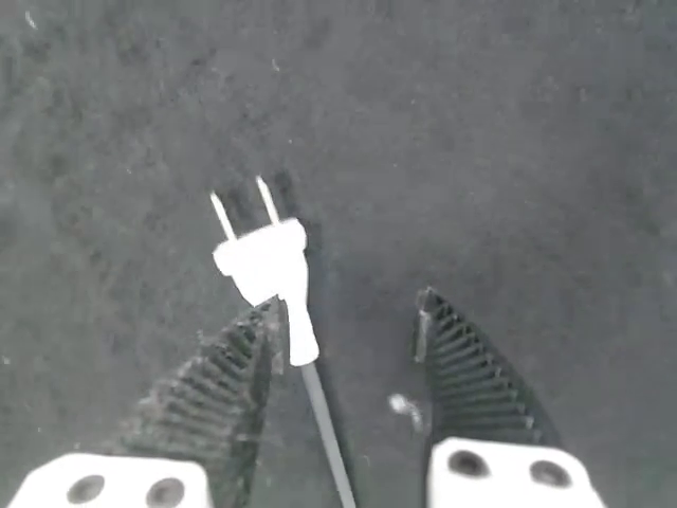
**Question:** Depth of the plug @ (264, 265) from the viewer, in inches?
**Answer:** About 5.3 in.

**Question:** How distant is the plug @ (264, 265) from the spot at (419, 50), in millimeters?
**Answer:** About 71 mm.

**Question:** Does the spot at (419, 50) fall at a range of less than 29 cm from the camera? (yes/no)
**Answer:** Yes.

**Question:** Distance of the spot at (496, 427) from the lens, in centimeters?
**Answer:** About 8.6 cm.

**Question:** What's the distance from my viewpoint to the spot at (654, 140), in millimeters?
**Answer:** About 140 mm.

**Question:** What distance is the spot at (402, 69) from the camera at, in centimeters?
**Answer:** About 12.8 cm.

